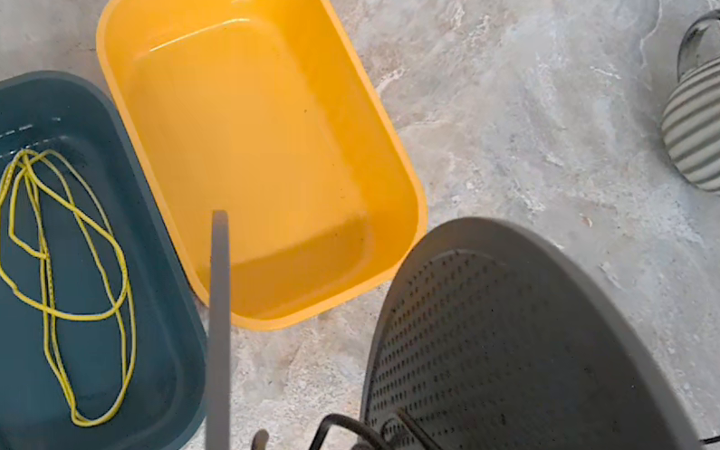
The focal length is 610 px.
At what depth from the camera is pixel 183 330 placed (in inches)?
14.82

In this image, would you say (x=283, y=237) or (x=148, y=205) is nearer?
(x=148, y=205)

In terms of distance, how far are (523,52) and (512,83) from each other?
0.03 metres

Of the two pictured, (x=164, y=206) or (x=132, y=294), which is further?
(x=132, y=294)

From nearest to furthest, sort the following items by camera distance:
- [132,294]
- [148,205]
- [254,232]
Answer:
[148,205] → [132,294] → [254,232]

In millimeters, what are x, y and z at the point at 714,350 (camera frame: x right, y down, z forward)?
(250, 91, 531)

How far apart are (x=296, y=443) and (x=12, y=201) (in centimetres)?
25.2

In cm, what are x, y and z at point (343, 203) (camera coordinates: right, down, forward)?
(-1.8, -1.3, 46.8)

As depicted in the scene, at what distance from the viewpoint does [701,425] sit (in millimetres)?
510

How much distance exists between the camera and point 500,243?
14.1 cm

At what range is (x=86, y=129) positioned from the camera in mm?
401

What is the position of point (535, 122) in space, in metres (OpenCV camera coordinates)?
(0.130, -0.073, 0.545)

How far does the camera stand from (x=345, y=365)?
0.44 metres

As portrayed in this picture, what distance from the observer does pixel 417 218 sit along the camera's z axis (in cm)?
41.4

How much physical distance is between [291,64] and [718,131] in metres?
0.30

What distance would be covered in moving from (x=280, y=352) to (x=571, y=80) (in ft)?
1.07

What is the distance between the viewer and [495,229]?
0.14 meters

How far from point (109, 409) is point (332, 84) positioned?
0.880ft

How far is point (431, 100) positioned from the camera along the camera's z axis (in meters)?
0.52

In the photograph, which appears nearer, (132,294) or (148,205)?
(148,205)

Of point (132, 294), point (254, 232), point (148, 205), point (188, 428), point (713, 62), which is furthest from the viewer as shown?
point (713, 62)

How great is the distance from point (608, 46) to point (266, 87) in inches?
11.62

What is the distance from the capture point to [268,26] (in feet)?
1.60
